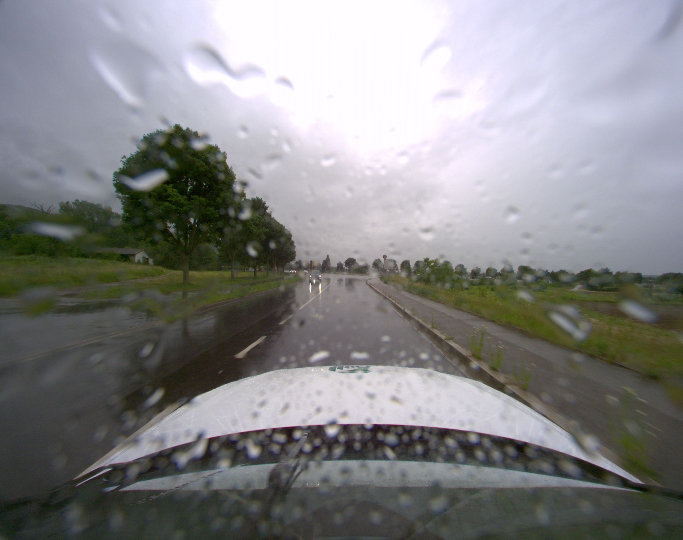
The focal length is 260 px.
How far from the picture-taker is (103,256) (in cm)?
6438

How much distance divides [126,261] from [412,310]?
86.0m

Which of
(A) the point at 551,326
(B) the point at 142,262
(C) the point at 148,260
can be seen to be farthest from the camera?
(C) the point at 148,260

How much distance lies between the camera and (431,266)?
2894 centimetres

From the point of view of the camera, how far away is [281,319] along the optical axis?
26.8 feet

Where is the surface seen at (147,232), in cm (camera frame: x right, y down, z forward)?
(-1431, -257, 1842)

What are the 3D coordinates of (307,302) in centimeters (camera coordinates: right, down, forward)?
(-193, 171, 1285)

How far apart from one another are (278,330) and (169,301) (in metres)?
6.28

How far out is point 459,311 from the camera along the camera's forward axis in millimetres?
8417

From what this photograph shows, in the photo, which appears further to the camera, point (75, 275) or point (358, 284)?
point (358, 284)

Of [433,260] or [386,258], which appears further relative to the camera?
[386,258]

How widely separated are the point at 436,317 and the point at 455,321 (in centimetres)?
60

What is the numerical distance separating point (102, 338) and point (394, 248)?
35.5m

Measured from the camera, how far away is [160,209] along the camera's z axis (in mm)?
15706

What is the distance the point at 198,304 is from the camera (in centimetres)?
1032

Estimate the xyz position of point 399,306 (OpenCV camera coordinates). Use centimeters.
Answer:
(209, 148, 1002)

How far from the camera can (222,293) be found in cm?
1486

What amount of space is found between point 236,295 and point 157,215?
7898 millimetres

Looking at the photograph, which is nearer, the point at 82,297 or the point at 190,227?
the point at 82,297

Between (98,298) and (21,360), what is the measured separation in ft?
32.3

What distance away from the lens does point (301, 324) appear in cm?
742

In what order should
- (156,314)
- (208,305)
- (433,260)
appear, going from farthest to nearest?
(433,260), (208,305), (156,314)

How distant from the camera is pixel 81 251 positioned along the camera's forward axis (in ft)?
201
